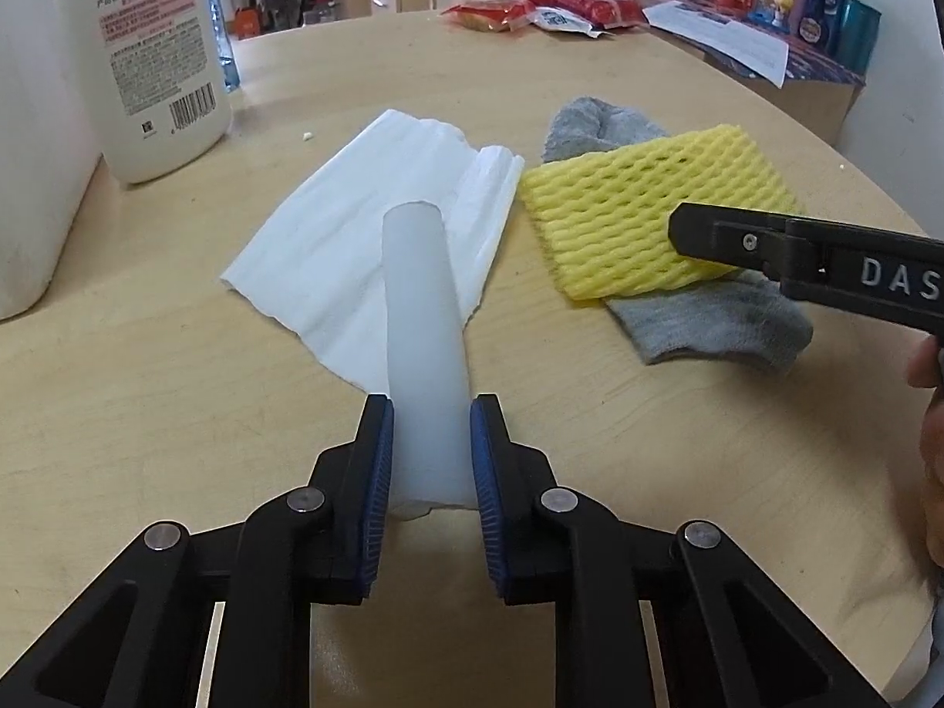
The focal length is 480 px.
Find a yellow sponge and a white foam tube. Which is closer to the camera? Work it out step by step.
Yellow sponge: pixel (600, 211), depth ~ 16.0 cm
White foam tube: pixel (428, 378), depth ~ 13.0 cm
Depths: 13.0 < 16.0
Closer: white foam tube
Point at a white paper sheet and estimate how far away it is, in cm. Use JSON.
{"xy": [763, 51], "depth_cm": 45.1}
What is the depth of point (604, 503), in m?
0.11
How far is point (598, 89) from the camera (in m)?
0.29
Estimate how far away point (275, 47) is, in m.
0.36
